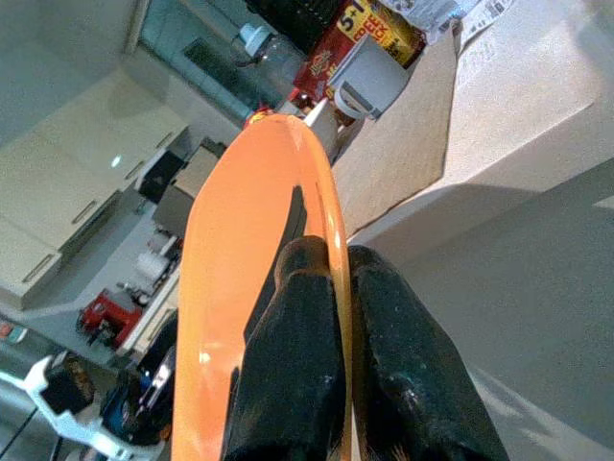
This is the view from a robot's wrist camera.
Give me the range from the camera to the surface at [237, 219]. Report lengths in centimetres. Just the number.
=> 21.7
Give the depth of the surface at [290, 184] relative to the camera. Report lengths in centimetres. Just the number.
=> 17.0
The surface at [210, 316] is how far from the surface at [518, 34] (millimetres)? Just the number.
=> 296
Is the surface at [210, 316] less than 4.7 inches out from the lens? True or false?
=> False.
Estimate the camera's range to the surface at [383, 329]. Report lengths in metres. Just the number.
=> 0.064
